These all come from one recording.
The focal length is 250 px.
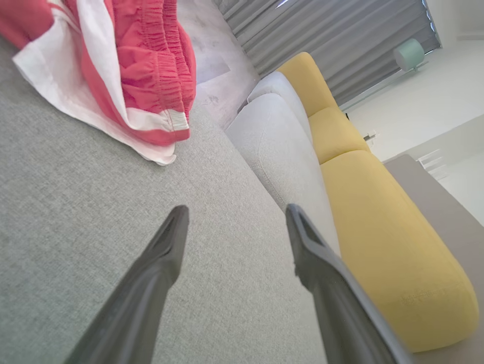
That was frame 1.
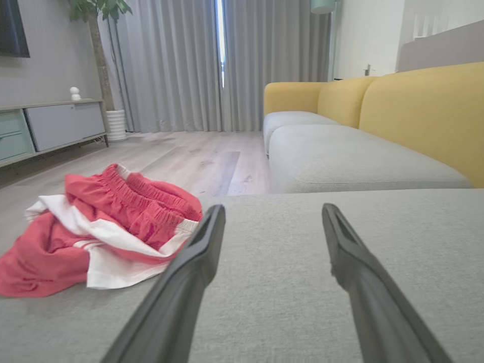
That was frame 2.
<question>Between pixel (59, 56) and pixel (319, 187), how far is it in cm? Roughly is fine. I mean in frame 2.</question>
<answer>About 308 centimeters</answer>
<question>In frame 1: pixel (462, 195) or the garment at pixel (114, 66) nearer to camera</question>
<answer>The garment at pixel (114, 66)</answer>
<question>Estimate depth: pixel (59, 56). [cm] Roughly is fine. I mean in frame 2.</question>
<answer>About 263 centimeters</answer>
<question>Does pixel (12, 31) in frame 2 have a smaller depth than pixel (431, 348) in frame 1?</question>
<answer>No</answer>
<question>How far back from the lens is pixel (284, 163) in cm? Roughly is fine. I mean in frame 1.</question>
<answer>About 74 centimeters</answer>
